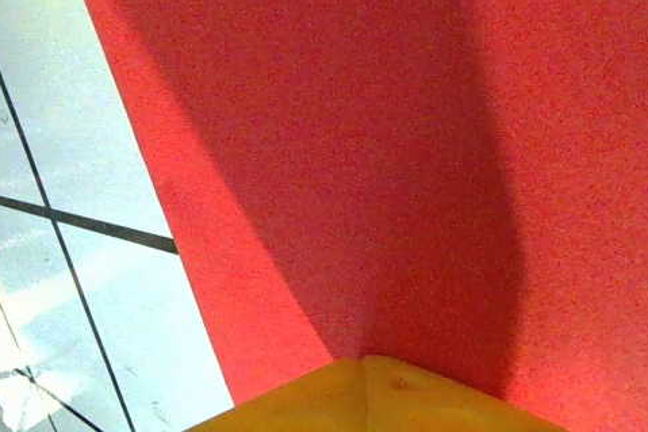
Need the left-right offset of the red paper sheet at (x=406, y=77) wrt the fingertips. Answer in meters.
0.005 to the right
